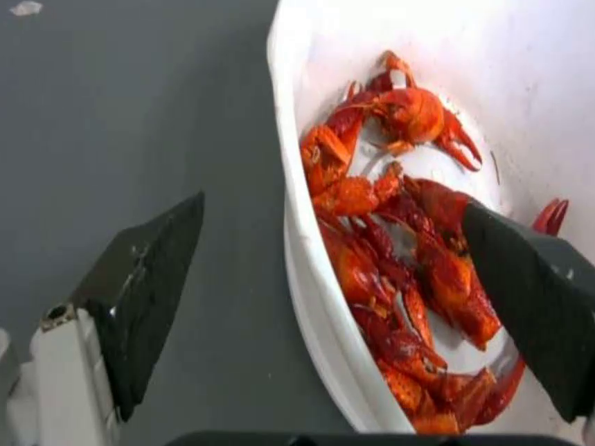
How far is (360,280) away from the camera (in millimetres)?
161

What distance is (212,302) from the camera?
0.179 metres

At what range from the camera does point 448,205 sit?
0.175m

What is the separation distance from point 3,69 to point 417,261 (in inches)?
9.62

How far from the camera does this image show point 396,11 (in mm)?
190

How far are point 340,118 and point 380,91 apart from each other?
0.033m

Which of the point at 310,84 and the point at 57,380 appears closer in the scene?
the point at 57,380

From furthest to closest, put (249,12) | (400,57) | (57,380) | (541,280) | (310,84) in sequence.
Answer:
(249,12) > (400,57) > (310,84) > (541,280) > (57,380)

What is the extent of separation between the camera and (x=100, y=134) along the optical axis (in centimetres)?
19.3

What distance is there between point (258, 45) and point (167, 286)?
0.588ft

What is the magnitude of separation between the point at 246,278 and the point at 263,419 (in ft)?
0.180

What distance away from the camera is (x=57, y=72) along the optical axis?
199 millimetres

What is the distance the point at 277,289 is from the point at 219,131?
8.4 cm

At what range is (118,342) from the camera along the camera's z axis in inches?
3.11

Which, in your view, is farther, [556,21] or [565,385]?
[556,21]

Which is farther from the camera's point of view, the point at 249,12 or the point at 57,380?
the point at 249,12

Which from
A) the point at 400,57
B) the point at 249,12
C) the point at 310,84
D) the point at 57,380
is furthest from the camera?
the point at 249,12

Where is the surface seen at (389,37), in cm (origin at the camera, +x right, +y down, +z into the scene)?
(5.6, -8.5, 19.9)

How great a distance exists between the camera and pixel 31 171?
0.178 metres

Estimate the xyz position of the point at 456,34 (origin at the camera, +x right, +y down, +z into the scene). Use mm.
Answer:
(98, -87, 201)

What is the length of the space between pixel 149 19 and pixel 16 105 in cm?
8.8

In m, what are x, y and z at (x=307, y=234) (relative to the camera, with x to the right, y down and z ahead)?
(0.003, 0.002, 0.097)

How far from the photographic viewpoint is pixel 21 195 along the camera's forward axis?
172 mm
